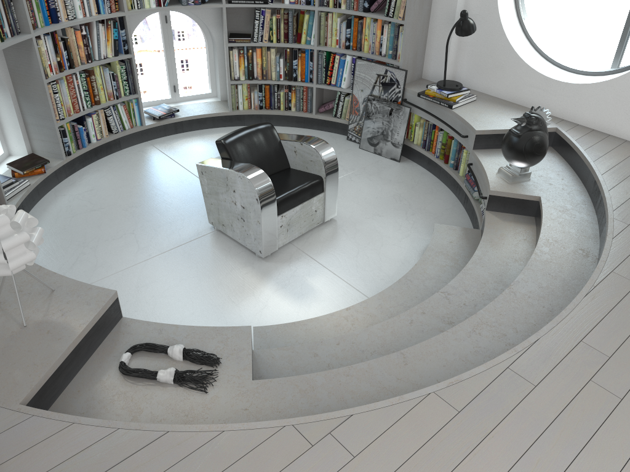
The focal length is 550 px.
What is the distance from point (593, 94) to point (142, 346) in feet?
12.7

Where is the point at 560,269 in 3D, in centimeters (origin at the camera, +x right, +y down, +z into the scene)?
(143, 29, 317)

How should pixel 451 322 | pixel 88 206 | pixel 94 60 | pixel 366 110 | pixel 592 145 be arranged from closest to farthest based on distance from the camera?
1. pixel 451 322
2. pixel 592 145
3. pixel 88 206
4. pixel 94 60
5. pixel 366 110

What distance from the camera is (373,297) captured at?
3443mm

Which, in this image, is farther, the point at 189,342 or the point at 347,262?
the point at 347,262

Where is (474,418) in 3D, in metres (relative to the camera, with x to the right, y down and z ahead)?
(0.61, 0.77, 2.10)

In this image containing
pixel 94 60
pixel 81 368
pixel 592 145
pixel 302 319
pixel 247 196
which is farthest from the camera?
pixel 94 60

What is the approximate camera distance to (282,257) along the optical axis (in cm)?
405

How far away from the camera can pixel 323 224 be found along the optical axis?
14.6 feet

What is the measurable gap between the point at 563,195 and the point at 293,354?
2.33 meters

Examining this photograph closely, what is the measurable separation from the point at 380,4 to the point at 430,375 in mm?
3743

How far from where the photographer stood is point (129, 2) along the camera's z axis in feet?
16.3

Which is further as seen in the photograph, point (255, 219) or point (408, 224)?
point (408, 224)

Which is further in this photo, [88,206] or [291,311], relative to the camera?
[88,206]

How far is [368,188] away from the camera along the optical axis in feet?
16.2

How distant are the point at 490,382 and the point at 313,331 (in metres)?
1.19

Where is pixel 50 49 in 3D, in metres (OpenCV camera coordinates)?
(-2.19, -1.41, 4.51)

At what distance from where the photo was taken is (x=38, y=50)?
14.4 ft

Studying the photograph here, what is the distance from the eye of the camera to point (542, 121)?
384 centimetres

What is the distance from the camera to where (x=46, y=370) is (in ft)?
7.36

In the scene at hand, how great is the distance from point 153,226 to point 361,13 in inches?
108

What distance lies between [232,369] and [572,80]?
12.1 ft

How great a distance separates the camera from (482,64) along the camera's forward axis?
4996 millimetres
